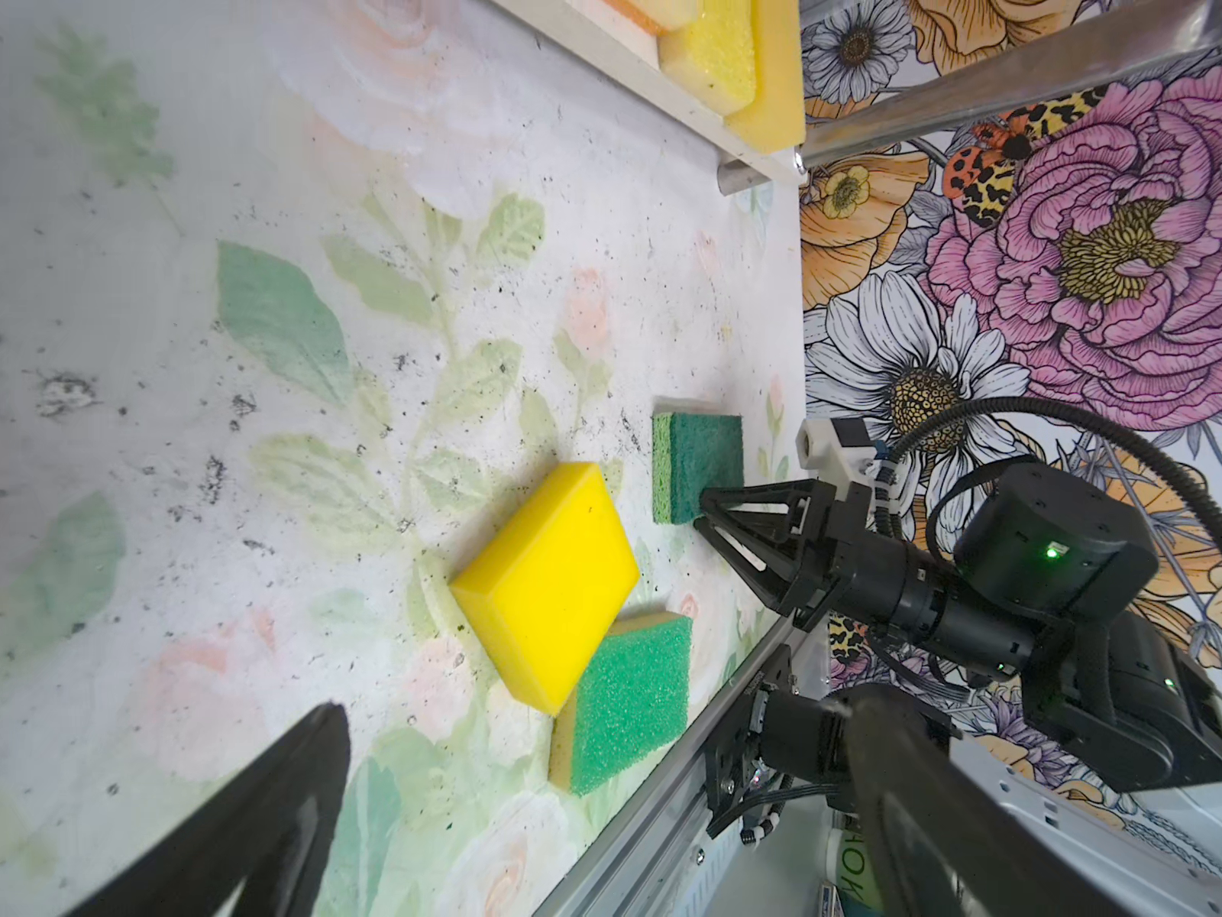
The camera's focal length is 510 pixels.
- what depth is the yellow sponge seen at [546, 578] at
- 221 mm
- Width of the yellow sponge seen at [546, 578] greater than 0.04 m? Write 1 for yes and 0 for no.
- 1
